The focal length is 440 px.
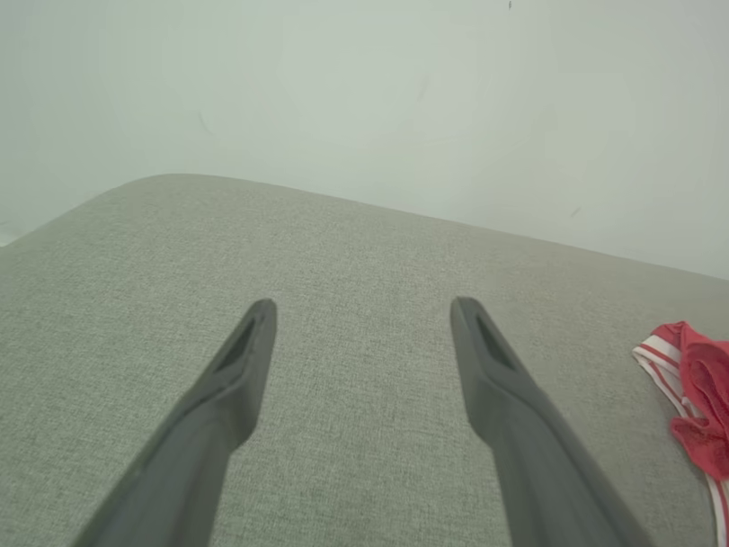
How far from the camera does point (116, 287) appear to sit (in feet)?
0.98

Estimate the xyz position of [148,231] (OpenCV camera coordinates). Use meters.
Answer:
(-0.186, -0.036, 0.373)

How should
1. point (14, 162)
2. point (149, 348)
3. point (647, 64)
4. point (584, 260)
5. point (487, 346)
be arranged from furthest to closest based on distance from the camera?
point (14, 162)
point (647, 64)
point (584, 260)
point (149, 348)
point (487, 346)

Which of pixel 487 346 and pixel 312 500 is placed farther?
pixel 312 500

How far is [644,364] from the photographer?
302mm

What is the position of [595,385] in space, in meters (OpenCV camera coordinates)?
(0.150, 0.073, 0.279)

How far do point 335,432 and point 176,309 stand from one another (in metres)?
0.14

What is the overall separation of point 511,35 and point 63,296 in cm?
58.7

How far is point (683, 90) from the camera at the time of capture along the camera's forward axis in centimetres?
58.4

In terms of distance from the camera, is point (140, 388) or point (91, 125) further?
point (91, 125)

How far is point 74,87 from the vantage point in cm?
64.8

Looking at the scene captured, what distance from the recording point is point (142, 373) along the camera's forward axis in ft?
0.78

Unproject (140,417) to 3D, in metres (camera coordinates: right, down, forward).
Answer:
(-0.115, 0.074, 0.214)

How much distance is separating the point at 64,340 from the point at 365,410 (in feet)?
0.60

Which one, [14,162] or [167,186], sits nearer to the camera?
[167,186]

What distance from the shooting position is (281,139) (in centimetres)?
65.7

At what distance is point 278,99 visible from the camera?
63.3 cm

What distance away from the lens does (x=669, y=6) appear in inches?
21.54

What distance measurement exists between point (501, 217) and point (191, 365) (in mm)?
553

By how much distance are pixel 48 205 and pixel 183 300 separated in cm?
63.1

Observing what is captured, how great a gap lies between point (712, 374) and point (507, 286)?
0.15 meters

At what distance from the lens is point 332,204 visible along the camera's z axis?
484 millimetres

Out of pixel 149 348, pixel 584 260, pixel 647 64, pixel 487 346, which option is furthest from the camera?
pixel 647 64
